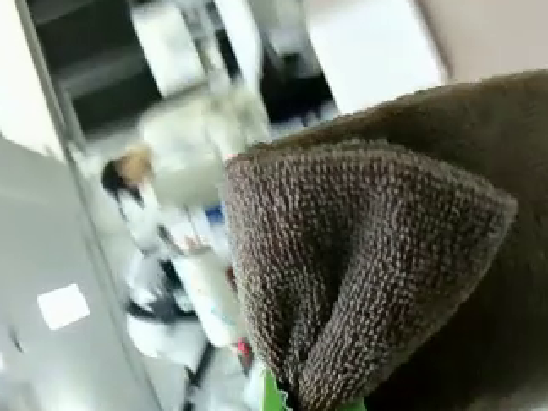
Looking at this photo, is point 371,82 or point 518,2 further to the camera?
point 371,82

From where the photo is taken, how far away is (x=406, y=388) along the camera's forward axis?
0.14 m

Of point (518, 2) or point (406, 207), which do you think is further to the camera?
point (518, 2)

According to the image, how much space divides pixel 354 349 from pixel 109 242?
559.0 centimetres

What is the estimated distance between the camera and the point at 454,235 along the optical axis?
118 mm

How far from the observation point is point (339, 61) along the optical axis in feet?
1.93

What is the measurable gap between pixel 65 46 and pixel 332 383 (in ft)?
19.86

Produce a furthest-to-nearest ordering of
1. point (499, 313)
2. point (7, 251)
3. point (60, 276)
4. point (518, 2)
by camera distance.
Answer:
point (60, 276), point (7, 251), point (518, 2), point (499, 313)

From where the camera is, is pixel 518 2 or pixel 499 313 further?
pixel 518 2

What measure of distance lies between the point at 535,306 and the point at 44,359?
3.84m

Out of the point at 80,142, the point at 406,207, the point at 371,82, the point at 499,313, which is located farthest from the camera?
the point at 80,142

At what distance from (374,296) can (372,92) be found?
1.559 feet

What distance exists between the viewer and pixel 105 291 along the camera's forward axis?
5.33 meters

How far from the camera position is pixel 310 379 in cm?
12.2

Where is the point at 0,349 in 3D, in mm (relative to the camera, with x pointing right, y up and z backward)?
(-1474, -785, -3062)

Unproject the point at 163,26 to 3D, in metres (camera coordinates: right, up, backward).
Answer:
(-0.914, 1.534, -5.045)

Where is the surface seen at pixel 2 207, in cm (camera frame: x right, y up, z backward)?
(-179.3, -0.3, -381.8)

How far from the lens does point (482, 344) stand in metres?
0.14

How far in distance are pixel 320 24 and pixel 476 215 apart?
50.9 cm

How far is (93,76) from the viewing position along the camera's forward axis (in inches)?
226.99

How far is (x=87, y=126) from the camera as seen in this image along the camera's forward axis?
5835mm

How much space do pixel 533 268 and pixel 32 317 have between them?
390.1 centimetres

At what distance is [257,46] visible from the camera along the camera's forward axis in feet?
5.86
